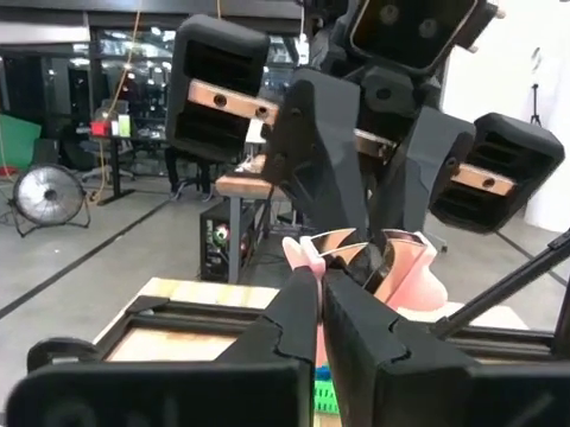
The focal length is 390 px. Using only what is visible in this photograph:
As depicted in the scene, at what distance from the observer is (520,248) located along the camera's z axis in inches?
142.55

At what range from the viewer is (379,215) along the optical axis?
16.3 centimetres

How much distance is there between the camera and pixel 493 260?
3315mm

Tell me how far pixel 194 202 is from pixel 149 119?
1064mm

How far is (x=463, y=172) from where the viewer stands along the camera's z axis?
0.189 m

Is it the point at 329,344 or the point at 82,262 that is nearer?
the point at 329,344

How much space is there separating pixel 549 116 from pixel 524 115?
241 mm

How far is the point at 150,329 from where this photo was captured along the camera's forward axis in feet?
2.147

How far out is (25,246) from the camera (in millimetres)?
3054

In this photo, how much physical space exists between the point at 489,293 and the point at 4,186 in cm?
498.1

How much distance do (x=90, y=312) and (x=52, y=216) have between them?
1.524 m

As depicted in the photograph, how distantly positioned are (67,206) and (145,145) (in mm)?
1292

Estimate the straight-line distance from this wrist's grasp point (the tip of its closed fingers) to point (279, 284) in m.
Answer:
2.286

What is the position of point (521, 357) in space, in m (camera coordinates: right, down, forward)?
(0.383, 0.234, 0.613)

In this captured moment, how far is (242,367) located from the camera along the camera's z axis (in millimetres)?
35

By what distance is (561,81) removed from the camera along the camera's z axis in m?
3.916

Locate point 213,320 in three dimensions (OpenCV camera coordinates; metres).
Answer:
(-0.125, 0.187, 0.668)

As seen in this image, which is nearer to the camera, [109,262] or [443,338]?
[443,338]

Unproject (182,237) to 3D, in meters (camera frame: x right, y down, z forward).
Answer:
(-0.916, 0.218, 3.435)

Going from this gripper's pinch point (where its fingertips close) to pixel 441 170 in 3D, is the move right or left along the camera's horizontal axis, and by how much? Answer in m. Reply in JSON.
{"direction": "right", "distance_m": 0.060}

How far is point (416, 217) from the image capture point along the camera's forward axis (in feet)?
0.450

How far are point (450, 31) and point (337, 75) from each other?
54mm

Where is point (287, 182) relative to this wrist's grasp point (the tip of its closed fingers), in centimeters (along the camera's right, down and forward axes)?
(-0.9, -3.5, 7.3)

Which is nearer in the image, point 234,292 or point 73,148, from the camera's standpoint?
point 234,292

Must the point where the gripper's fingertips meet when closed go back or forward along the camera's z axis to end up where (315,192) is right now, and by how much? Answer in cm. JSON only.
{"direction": "forward", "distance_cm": 4.9}

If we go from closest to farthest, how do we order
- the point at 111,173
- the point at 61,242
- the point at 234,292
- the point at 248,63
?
the point at 248,63, the point at 234,292, the point at 61,242, the point at 111,173

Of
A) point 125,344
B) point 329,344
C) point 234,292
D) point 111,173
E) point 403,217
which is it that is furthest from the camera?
point 111,173
